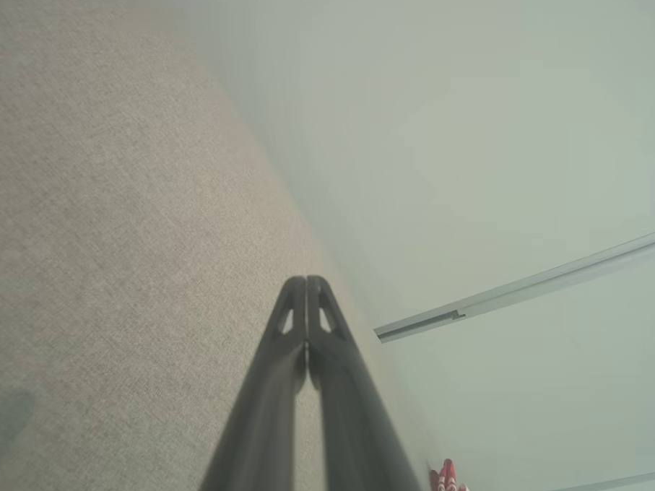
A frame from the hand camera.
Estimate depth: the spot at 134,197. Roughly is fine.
approx. 20 cm
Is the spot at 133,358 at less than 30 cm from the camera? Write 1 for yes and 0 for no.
1
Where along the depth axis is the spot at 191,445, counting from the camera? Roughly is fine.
approx. 18 cm
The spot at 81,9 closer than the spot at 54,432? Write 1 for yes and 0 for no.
0
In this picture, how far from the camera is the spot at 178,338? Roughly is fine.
approx. 20 cm
